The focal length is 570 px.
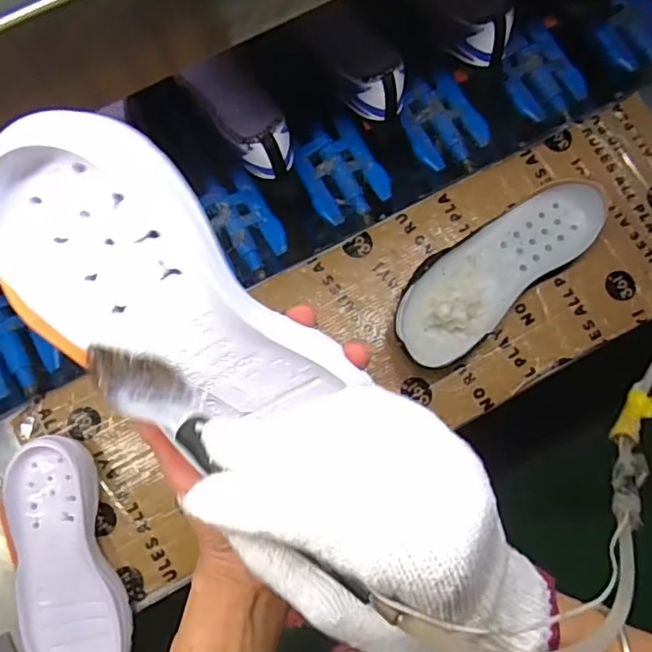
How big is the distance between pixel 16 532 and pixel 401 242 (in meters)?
0.477

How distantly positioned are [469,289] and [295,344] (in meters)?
0.364

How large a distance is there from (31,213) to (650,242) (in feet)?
2.004

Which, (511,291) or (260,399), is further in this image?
(511,291)

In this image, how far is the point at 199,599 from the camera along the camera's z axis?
0.308 meters

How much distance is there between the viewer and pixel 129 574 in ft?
1.847

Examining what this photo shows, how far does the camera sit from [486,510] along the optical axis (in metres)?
0.190

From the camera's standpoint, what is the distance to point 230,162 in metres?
0.652

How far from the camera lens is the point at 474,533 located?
7.20 inches

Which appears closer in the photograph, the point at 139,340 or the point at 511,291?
the point at 139,340

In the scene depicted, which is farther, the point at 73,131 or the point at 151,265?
the point at 151,265

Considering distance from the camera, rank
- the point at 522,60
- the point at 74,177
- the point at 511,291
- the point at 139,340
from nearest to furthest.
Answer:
the point at 74,177, the point at 139,340, the point at 511,291, the point at 522,60

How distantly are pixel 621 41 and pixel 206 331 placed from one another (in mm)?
675

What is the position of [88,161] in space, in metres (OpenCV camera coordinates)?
(-0.094, -0.065, 0.227)

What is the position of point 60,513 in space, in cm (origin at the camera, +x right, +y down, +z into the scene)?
(-25.5, 18.0, 55.0)

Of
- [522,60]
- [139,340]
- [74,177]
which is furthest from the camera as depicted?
[522,60]

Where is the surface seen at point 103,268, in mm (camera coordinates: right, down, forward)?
(-97, -25, 249)

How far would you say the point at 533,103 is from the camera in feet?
2.204

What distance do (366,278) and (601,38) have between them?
0.410 m

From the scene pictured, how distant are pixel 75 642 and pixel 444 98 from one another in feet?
2.256

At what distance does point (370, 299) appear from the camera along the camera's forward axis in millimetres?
608

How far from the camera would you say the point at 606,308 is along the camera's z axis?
613 mm

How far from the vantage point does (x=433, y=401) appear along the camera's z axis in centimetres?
59.9
